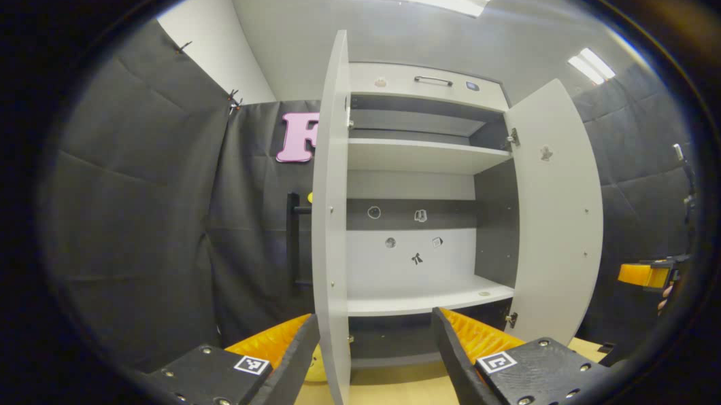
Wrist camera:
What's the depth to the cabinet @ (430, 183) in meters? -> 0.754 meters
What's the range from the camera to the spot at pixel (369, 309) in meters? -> 0.479 meters
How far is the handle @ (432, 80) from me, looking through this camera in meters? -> 0.522 meters
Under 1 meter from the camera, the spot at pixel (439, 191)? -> yes
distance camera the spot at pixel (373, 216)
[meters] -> 0.726 meters
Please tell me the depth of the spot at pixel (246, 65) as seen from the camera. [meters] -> 1.541 meters
